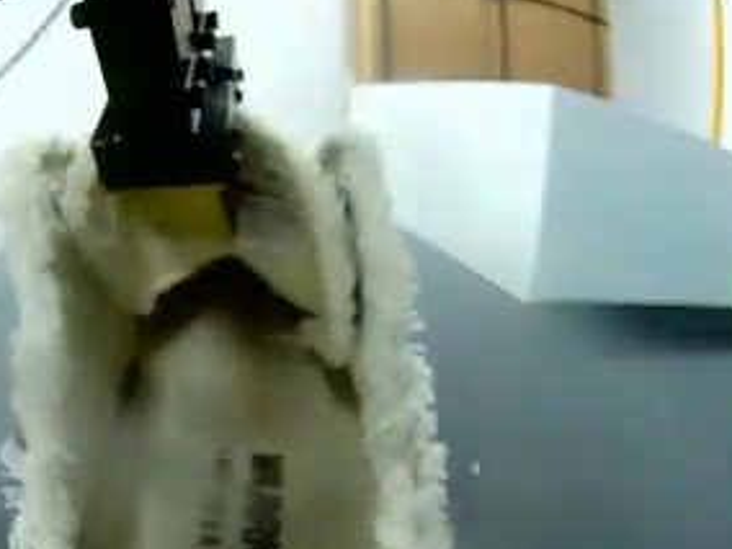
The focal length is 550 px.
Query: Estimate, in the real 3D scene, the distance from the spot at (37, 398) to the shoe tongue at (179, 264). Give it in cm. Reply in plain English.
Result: My estimate is 6.4 centimetres.
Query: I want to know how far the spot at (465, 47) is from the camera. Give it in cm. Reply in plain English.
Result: Its depth is about 139.6 centimetres.
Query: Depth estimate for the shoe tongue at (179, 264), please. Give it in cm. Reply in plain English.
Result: I'd estimate 14.2 centimetres.
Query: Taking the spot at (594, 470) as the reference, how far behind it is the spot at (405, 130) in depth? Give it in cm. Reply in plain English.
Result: 33.0 centimetres, approximately.
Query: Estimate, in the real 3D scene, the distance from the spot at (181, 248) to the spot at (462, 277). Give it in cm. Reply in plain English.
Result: 27.6 centimetres
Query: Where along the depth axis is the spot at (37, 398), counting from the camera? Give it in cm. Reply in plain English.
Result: The camera is 8.3 centimetres from the spot at (37, 398).
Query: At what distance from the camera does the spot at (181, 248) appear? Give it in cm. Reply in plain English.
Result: I'd estimate 14.2 centimetres.
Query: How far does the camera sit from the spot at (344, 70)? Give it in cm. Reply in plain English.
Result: Around 145.4 centimetres.
